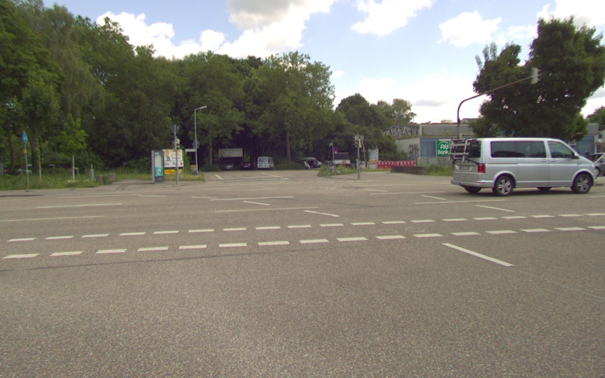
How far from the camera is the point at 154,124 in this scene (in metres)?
47.0

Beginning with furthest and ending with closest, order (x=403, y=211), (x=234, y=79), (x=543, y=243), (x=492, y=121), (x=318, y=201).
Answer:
(x=234, y=79) > (x=492, y=121) > (x=318, y=201) > (x=403, y=211) > (x=543, y=243)

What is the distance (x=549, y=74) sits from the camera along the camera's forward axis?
33.4m

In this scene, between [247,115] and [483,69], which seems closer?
[483,69]

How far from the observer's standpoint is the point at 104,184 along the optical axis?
29.8m

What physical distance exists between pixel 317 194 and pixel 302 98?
44.7 metres

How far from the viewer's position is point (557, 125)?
34958mm

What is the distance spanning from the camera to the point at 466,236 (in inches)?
307

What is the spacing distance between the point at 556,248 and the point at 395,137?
200ft

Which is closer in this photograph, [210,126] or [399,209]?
[399,209]

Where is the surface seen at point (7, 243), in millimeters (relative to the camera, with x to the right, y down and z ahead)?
(-5585, 1020, 7785)

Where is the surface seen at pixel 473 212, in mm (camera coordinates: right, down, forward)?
(4137, 540, 10735)

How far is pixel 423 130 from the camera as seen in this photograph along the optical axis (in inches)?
2433

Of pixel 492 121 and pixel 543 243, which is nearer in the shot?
pixel 543 243

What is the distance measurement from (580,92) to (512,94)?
4.42 metres

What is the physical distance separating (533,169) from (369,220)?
8.14 m

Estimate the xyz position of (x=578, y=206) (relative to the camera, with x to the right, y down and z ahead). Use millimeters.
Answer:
(7169, 417, 11729)

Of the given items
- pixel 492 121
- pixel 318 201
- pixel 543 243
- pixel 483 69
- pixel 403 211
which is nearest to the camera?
pixel 543 243

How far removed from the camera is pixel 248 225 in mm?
9326

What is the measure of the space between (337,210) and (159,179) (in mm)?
22718

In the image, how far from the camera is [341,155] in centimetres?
5500

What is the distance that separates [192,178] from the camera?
117 ft

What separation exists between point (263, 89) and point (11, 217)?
53620mm
